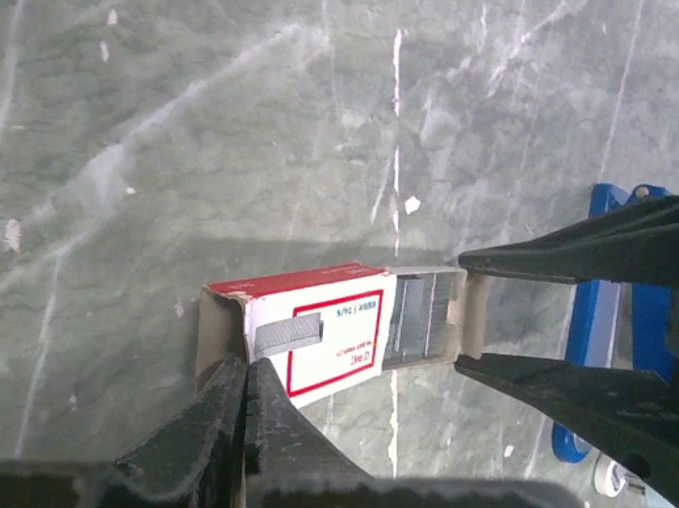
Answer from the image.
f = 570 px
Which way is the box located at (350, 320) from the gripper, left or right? right
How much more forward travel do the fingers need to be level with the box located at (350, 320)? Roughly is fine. 0.02 m
